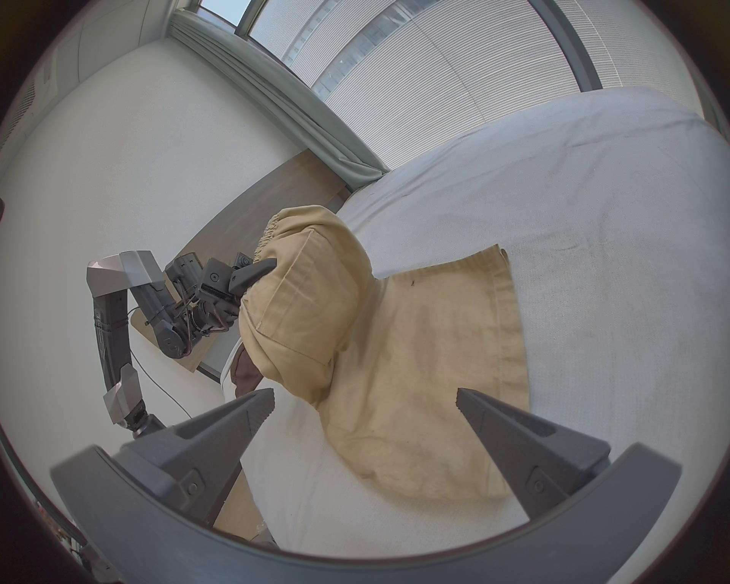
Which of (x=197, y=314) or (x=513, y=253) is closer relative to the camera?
(x=513, y=253)

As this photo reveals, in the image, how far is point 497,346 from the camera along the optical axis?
0.523 ft

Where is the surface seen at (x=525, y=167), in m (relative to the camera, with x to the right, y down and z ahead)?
(0.324, -0.252, 0.283)

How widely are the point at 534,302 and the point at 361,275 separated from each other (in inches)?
8.15

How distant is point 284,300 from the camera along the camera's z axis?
7.31 inches

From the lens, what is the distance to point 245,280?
195 mm

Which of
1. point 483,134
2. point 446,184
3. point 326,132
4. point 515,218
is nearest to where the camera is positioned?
point 515,218

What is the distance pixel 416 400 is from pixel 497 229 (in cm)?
25.3

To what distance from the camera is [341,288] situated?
0.785ft

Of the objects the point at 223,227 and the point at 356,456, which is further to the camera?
the point at 223,227

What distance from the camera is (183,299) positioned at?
226 millimetres

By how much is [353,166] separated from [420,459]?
54.85 inches

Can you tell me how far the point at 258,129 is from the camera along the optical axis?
0.98 meters

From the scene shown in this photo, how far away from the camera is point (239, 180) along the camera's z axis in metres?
0.92

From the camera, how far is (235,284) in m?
0.20

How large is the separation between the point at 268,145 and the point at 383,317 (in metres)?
1.42

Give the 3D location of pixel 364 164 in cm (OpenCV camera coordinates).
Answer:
(0.3, -82.9, 114.2)

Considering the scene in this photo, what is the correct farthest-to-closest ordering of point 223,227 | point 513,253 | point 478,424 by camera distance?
1. point 223,227
2. point 513,253
3. point 478,424

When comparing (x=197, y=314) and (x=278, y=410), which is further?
(x=278, y=410)

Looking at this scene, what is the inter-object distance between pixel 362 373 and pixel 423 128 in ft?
4.31

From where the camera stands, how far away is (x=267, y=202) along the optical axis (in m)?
1.00

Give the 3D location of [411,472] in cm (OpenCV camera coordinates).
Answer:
(4.2, 15.7, 13.4)

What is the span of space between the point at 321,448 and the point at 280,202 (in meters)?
1.19
